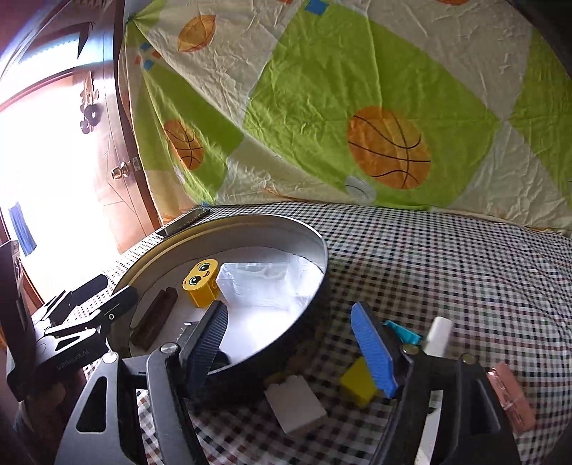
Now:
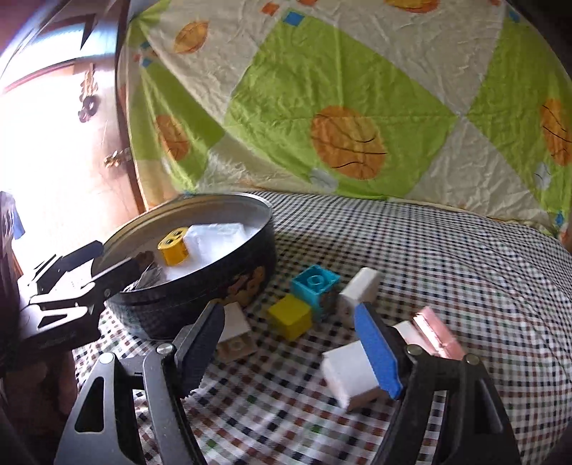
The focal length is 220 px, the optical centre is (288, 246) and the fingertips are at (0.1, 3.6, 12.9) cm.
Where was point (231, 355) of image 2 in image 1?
[299, 432]
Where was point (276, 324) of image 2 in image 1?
[349, 395]
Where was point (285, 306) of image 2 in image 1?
[358, 373]
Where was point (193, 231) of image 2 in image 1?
[227, 272]
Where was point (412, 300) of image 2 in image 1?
[476, 342]
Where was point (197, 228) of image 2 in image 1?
[232, 267]
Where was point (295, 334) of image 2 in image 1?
[366, 399]
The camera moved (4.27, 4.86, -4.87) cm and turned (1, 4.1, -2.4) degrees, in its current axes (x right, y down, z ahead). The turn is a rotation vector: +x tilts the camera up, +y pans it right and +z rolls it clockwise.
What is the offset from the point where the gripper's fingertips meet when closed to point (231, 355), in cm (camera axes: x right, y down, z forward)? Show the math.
Same point in image 1: (299, 432)
Lens distortion: too large to triangulate
Estimated depth ≈ 16.5 cm
Right of the camera ≈ -4.8 cm
Down from the camera ≈ 9.2 cm
Offset = (right, down, depth) - fingertips = (-4.8, 9.2, 16.5) - (0.1, 3.6, 12.9) = (-4.9, 5.6, 3.6) cm
If I closed now, would that point be between the fingertips? no
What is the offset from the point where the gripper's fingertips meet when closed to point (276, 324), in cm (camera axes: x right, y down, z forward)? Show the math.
Same point in image 1: (349, 395)
Lens distortion: too large to triangulate
Estimated depth ≈ 18.7 cm
Right of the camera ≈ -1.1 cm
Down from the camera ≈ 7.0 cm
Offset = (right, down, depth) - fingertips = (-1.1, 7.0, 18.7) - (0.1, 3.6, 12.9) = (-1.2, 3.4, 5.8) cm
If I closed now, would that point be between the fingertips? no
